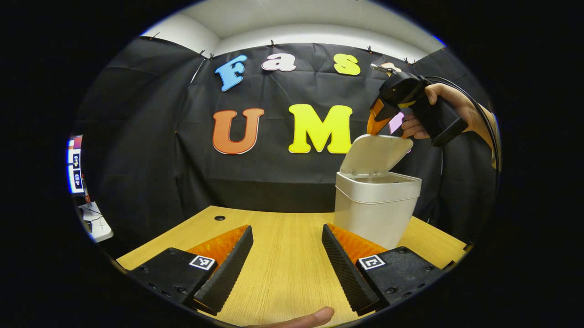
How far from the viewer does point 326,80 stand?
29.06 inches

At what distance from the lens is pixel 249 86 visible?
0.733 metres

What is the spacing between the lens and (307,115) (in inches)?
28.55

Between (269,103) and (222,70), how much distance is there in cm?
49.4

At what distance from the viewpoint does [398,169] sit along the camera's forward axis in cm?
67.4

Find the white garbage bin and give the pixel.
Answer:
(374, 209)

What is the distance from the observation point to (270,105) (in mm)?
739

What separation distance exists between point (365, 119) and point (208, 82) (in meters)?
1.051

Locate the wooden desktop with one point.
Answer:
(283, 255)

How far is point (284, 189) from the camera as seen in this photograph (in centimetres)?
73.3

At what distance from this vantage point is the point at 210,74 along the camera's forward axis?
712 mm

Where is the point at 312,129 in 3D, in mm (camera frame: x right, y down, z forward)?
(109, -216, 725)

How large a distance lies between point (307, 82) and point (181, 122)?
841 mm

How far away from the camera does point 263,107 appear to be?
0.737 metres

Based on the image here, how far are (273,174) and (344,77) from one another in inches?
32.18

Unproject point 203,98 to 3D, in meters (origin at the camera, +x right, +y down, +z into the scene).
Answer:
(-0.567, -0.494, 0.717)
